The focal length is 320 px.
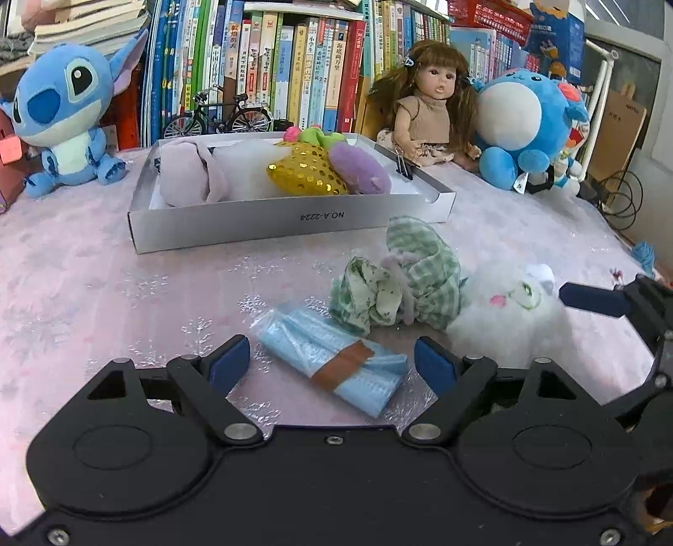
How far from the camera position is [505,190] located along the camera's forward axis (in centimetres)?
47.6

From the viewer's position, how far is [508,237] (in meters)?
0.326

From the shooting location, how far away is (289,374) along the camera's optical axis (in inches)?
6.11

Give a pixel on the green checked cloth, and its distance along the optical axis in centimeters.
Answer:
(403, 276), 17.4 centimeters

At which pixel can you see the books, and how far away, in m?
[269,71], 0.445 m

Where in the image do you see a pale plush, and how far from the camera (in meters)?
[189,172], 0.244 meters

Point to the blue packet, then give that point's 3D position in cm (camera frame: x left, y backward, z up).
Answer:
[334,358], at (0.0, -15.3, -4.7)

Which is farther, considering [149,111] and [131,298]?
[149,111]

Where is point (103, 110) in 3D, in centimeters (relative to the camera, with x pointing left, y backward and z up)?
(28.1, -27.0, 18.9)

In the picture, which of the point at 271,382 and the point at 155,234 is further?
the point at 155,234

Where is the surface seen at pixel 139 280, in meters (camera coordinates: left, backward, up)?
(0.135, -0.187, -0.011)

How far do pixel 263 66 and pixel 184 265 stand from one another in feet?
1.312

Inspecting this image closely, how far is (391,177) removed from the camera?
385 mm

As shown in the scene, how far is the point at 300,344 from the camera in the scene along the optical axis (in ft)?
0.523

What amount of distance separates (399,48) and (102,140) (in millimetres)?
549

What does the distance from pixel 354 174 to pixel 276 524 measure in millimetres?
273

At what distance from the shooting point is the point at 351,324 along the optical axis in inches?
6.93

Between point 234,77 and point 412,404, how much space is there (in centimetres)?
51.4

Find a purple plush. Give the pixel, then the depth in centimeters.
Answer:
(358, 172), 27.7 centimeters

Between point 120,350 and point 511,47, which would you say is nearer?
point 120,350

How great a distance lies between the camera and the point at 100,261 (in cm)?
19.3

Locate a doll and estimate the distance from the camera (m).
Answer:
(428, 113), 0.464 m

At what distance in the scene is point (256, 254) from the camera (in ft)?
0.755
